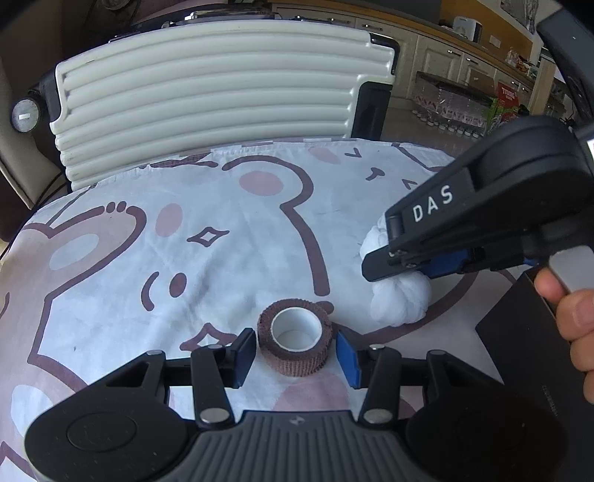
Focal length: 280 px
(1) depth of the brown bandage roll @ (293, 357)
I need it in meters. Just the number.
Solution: 0.141
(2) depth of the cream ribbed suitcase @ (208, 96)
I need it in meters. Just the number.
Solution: 0.275
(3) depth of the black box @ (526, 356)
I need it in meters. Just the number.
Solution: 0.135
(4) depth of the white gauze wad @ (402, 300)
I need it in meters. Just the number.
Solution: 0.163
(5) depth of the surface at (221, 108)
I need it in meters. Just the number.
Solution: 0.293
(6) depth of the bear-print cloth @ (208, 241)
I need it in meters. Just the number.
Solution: 0.231
